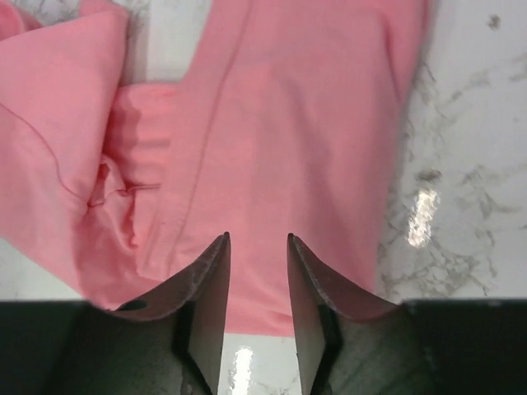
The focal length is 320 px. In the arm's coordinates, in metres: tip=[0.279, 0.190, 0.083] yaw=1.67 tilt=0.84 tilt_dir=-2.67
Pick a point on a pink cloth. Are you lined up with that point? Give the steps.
Pink cloth: pixel (272, 143)
Spot straight below the gripper: (293, 222)
Error right in the image ≈ -0.018 m
Error up in the image ≈ 0.050 m
Image right, in the arm's axes = (cos(yaw), sin(yaw)) = (cos(1.67), sin(1.67)) = (-0.099, 0.995)
Image up, in the arm's axes = (-sin(yaw), cos(yaw)) = (-0.995, -0.099)
Move = error right × image right + error up × image up = -0.018 × (-0.099, 0.995) + 0.050 × (-0.995, -0.099) = (-0.048, -0.023) m
New position = tip + move = (0.279, 0.190) + (-0.048, -0.023) = (0.231, 0.167) m
Distance to move = √((-0.048)² + (-0.023)²) = 0.053 m
Lined up (within 0.02 m)? 0.053 ≥ 0.02, so no
